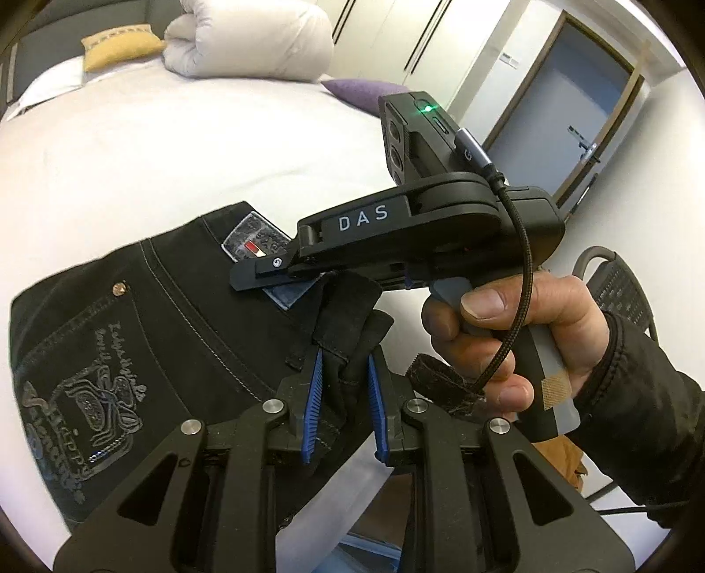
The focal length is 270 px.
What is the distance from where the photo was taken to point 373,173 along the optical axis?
19.37 inches

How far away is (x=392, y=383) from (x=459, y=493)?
0.165ft

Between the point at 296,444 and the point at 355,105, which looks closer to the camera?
the point at 296,444

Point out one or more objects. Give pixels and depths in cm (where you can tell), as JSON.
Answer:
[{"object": "yellow cushion", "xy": [118, 44]}, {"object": "rolled white duvet", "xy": [247, 39]}, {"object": "purple pillow", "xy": [352, 90], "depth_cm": 79.8}, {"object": "white bed", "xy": [131, 146], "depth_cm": 29.3}, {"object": "door", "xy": [555, 105]}]

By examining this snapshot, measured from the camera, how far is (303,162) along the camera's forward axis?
1.372ft

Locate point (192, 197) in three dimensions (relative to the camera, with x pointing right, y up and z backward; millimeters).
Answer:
(-185, 108, -277)

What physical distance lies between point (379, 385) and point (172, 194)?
1.049 ft

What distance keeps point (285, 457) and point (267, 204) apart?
30.4cm

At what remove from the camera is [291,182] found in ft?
1.205

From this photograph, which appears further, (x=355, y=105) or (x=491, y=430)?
(x=355, y=105)

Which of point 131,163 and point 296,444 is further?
point 131,163

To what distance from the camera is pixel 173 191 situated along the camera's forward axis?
272mm

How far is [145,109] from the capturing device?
1.234 feet

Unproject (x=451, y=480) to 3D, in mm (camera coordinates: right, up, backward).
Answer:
(23, -42, -46)

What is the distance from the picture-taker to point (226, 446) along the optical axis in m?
0.061

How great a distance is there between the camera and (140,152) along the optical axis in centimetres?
29.1

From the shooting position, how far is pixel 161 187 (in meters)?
0.267

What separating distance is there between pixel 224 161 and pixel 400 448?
0.412 m
